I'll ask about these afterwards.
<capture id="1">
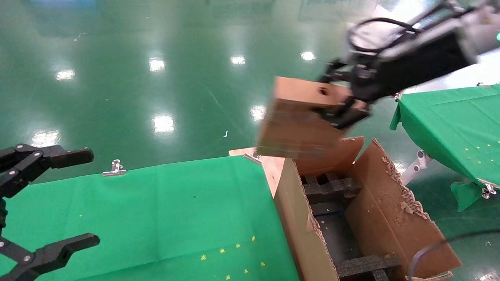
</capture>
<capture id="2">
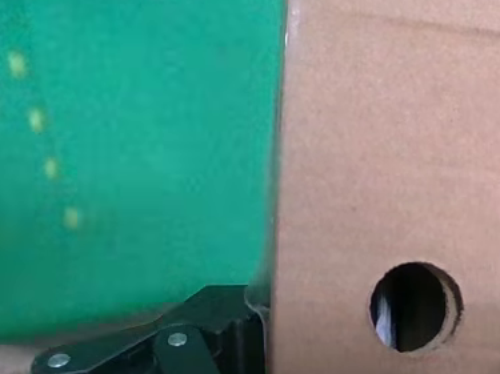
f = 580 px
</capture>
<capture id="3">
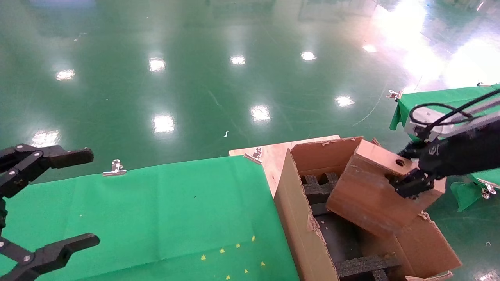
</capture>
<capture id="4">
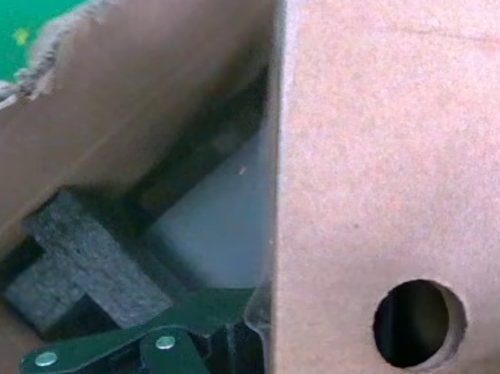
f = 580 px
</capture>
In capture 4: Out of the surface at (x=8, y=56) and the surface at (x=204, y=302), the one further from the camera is the surface at (x=8, y=56).
